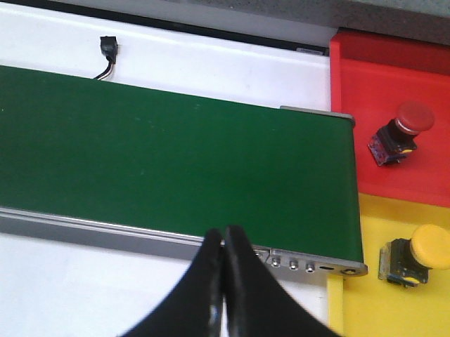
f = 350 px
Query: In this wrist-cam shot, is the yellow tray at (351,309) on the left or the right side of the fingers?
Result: Right
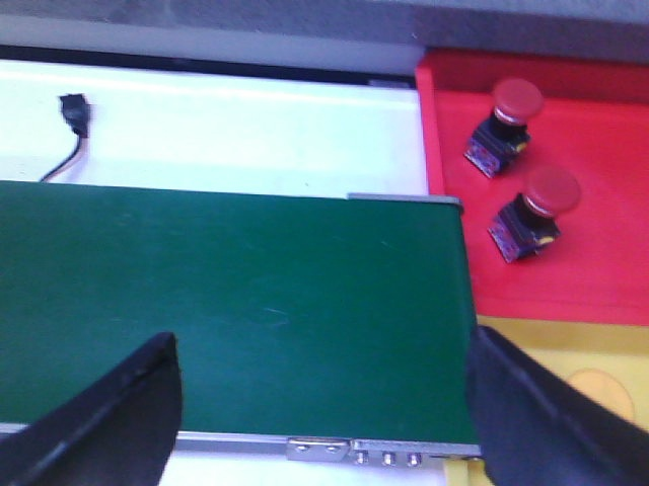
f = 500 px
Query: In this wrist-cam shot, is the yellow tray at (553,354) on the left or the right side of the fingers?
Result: Right
